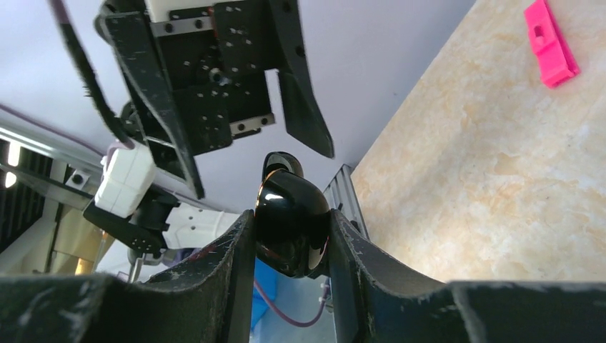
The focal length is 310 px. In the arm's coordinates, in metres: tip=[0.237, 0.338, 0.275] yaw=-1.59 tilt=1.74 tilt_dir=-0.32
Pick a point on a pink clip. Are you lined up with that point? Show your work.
Pink clip: pixel (548, 43)
Going straight down, the gripper lands: below the picture
Offset right in the picture ~ 0.192 m
Offset up in the picture ~ 0.269 m
Picture right, in the arm's axes = (cos(yaw), sin(yaw)) = (cos(-1.59), sin(-1.59)) = (-0.019, -1.000)
Picture up, in the arm's axes = (-sin(yaw), cos(yaw)) = (1.000, -0.019)
Move = offset right * picture right + offset up * picture up = 0.192 * (-0.019, -1.000) + 0.269 * (1.000, -0.019) = (0.265, -0.197) m
Target = tip + move = (0.237, 0.338) + (0.265, -0.197) = (0.502, 0.141) m
Length of the move = sqrt(0.265**2 + (-0.197)**2) = 0.330 m
Lined up (within 0.02 m)? 0.330 >= 0.02, so no
